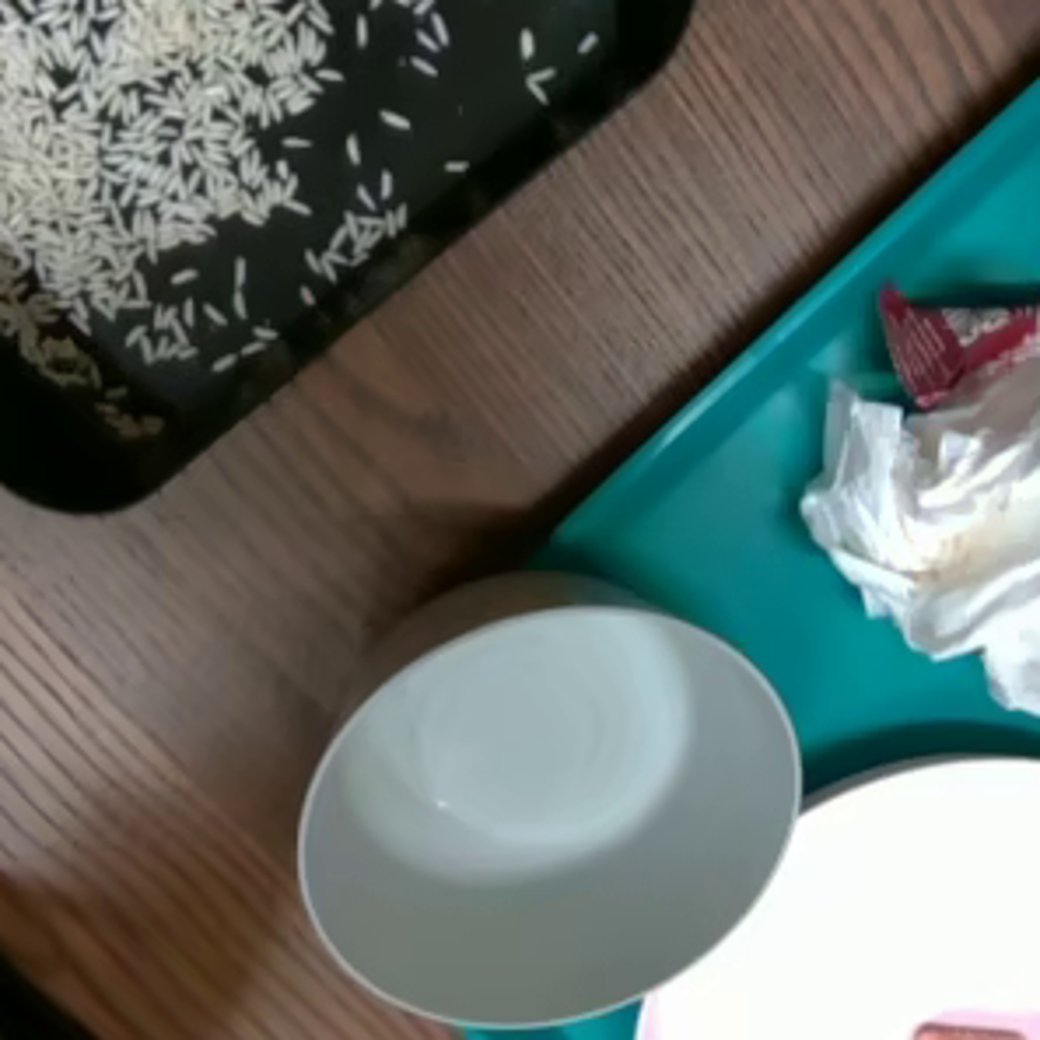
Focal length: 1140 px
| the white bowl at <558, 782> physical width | 11.1 centimeters |
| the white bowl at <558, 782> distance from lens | 31.6 centimeters |
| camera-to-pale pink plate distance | 33.4 centimeters |
